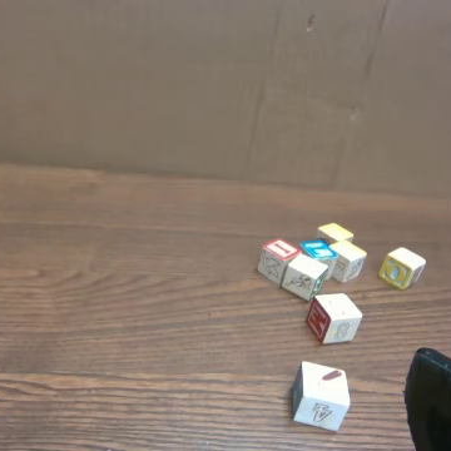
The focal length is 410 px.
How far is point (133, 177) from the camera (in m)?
0.594
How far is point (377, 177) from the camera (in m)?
0.652
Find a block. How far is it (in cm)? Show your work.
Pixel: (321, 399)
Endpoints: (313, 424), (328, 367)
Size in pixels = √((328 - 313)² + (424 - 367)²) = 59 px
Real size ≈ 3.9 cm
Distance = focal length · real size / size in pixels = 410 · 3.9 / 59 = 27.1 cm
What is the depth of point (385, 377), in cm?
32.2
